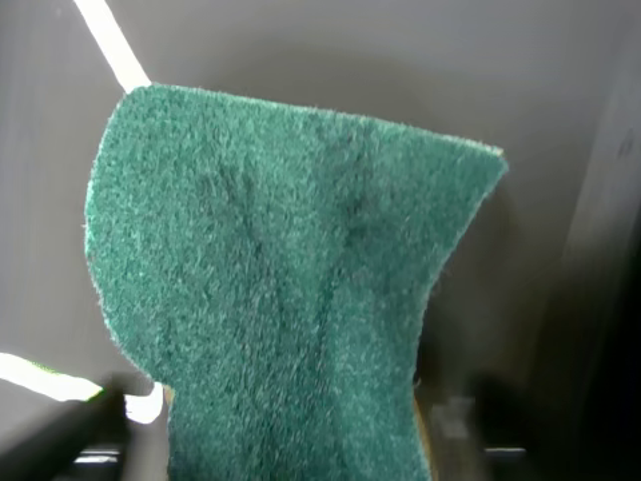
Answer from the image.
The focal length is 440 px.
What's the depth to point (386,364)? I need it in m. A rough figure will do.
0.08 m
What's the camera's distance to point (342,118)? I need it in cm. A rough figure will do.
7 cm
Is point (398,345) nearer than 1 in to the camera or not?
no
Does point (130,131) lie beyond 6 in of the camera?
no
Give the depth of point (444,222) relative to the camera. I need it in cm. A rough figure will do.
7 cm
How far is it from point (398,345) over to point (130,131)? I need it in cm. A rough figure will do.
6 cm
